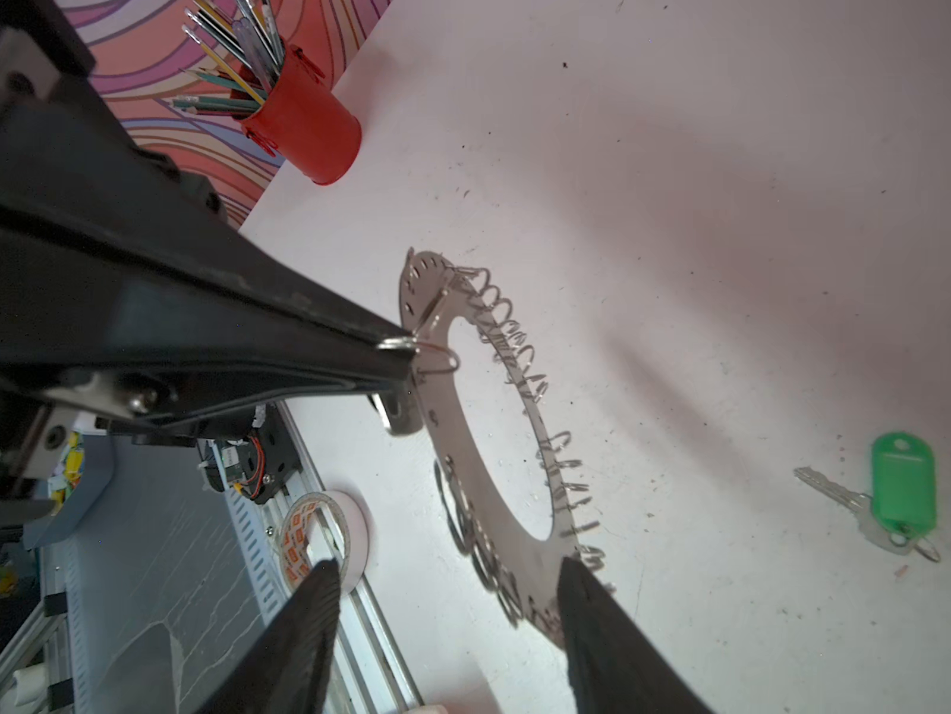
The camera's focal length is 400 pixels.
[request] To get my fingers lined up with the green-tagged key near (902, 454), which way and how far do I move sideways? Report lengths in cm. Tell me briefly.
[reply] 24.3 cm to the right, roughly.
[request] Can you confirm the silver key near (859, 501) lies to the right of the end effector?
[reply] Yes
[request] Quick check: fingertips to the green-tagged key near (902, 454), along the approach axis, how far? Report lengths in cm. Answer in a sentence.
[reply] That'd be 10.8 cm.
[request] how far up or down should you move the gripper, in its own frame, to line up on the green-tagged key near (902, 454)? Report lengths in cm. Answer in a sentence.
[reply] It's 5.1 cm down.
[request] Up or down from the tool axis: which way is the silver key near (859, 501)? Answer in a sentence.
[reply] The gripper should go down.
